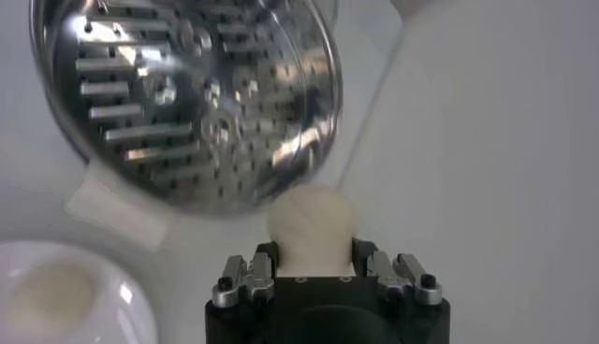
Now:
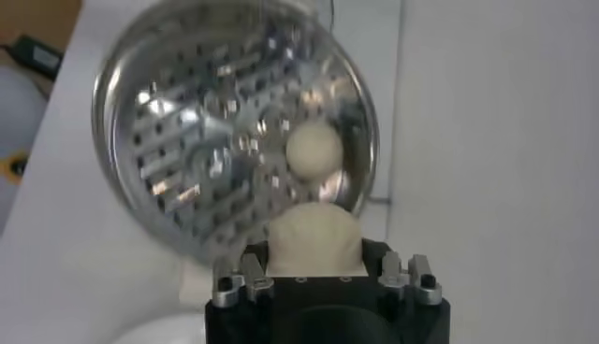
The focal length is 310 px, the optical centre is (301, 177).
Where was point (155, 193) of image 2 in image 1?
[88, 91]
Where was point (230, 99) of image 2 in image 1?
[205, 37]
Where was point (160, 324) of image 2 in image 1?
[36, 248]
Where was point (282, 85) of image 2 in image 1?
[262, 49]
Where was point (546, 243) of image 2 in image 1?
[453, 280]
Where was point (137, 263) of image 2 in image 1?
[37, 174]
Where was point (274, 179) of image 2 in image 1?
[223, 131]
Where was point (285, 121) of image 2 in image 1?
[255, 84]
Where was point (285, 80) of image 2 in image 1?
[268, 46]
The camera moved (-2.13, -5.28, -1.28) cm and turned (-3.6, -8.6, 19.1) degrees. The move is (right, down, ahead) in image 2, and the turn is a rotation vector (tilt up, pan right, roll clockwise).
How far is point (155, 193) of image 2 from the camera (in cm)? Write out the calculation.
Same point in image 1: (88, 91)
Lens distortion: small
Corrected for the turn = (88, 91) rotated by (3.6, 8.6, -19.1) degrees = (130, 141)
Shift in y = 141 - 193 = -52 px
Pixels from centre = 141 - 177 = -36 px
Depth = (focal length * move down - pixels from centre * move ahead) / shift = (310 * (-5.28) - (-36) * (-1.28)) / (-52) = (-1636.8 - 46.08) / (-52) = -1682.88 / (-52) = 32.4 cm
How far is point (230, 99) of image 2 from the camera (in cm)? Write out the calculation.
Same point in image 1: (205, 37)
Lens distortion: small
Corrected for the turn = (205, 37) rotated by (3.6, 8.6, -19.1) degrees = (209, 51)
Shift in y = 51 - 99 = -48 px
Pixels from centre = 51 - 177 = -126 px
Depth = (focal length * move down - pixels from centre * move ahead) / shift = (310 * (-5.28) - (-126) * (-1.28)) / (-48) = (-1636.8 - 161.28) / (-48) = -1798.08 / (-48) = 37.5 cm
